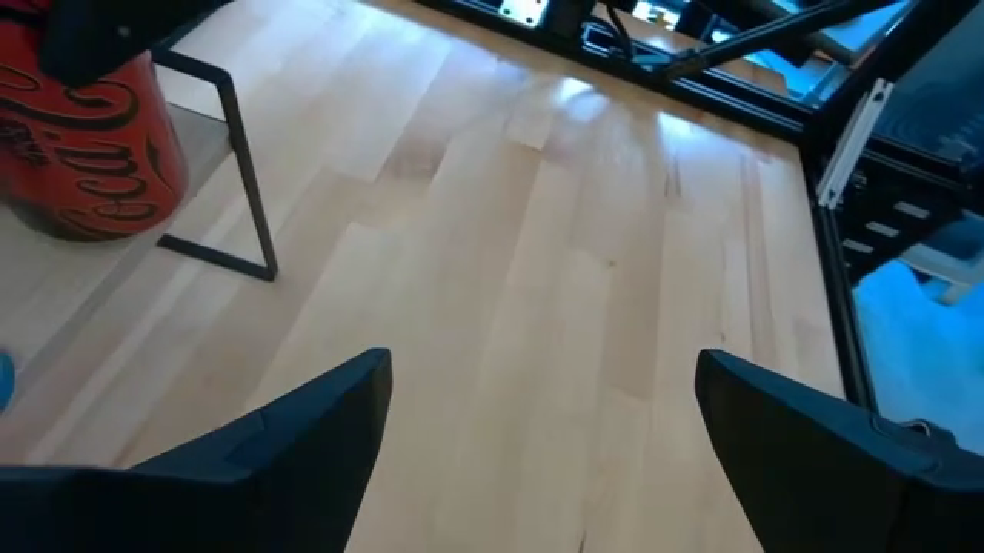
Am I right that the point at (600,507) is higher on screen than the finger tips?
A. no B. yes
A
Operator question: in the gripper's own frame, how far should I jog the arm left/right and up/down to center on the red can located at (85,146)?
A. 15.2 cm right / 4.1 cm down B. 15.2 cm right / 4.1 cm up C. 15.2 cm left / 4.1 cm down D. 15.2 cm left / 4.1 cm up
D
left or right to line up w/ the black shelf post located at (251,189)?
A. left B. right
A
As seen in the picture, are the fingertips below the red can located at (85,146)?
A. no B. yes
B
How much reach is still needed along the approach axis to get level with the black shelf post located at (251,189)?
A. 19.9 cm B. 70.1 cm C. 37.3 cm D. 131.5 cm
A
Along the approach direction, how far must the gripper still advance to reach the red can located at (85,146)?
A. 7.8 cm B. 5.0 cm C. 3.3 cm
A
